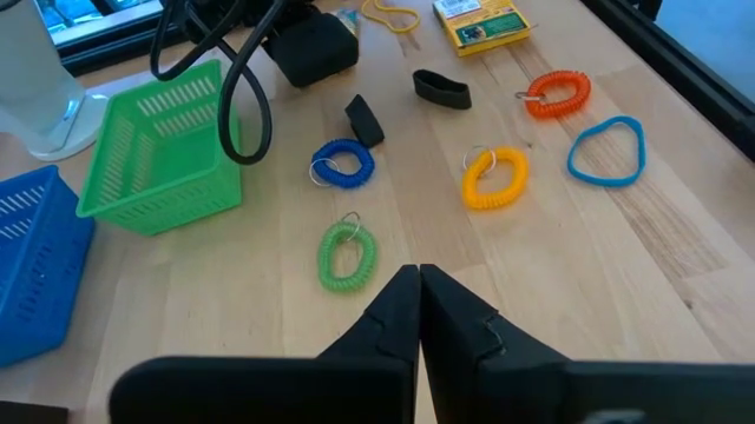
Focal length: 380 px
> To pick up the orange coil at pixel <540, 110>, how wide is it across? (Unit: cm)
4.8 cm
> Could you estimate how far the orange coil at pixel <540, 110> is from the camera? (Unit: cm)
30.6 cm
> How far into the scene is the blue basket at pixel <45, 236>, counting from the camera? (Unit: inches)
11.3 in
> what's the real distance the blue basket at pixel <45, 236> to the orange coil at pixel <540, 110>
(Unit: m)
0.397 m
